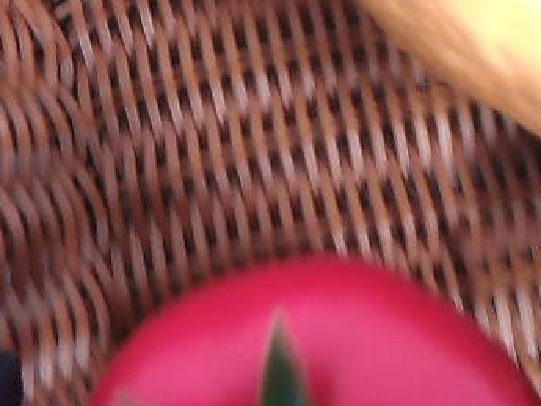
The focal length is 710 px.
1. What depth would a depth sensor at the camera report for the spot at pixel x=250, y=41?
Around 17.1 cm.
2. Range to the spot at pixel x=193, y=157?
Around 17.3 cm.
3. The spot at pixel x=165, y=203 is how far from the camera?
Around 17.5 cm.
4. Give me the range from the camera to the spot at pixel x=450, y=77.
Around 13.5 cm.
5. i need the depth for the spot at pixel x=490, y=204
Around 16.9 cm.
6. How far off is the spot at pixel x=94, y=262 from whoever took this picture?
Around 17.2 cm.
7. In this picture, how far from the camera is the spot at pixel x=13, y=289?
Around 14.9 cm.
8. how far is it the spot at pixel x=94, y=262 to the spot at pixel x=490, y=204
Around 9.5 cm.
